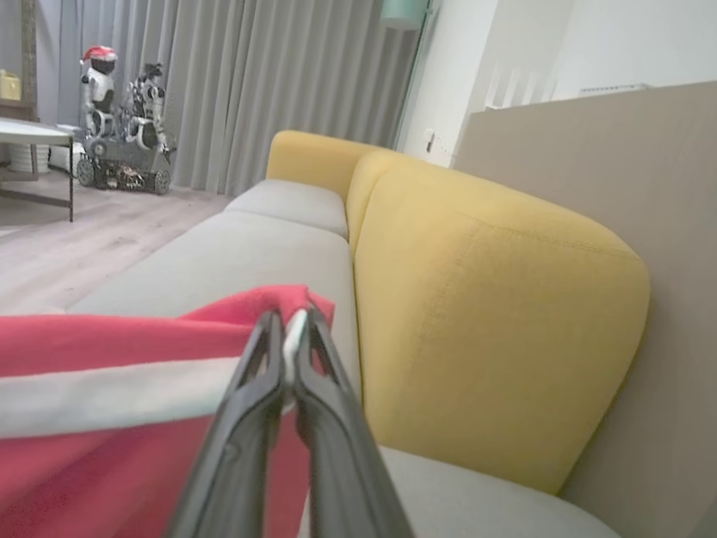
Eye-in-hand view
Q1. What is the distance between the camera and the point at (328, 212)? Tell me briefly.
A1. 2.06 meters.

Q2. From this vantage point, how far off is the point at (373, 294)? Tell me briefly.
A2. The camera is 0.94 meters from the point at (373, 294).

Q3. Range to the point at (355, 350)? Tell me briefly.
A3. The point at (355, 350) sits about 0.85 meters away.

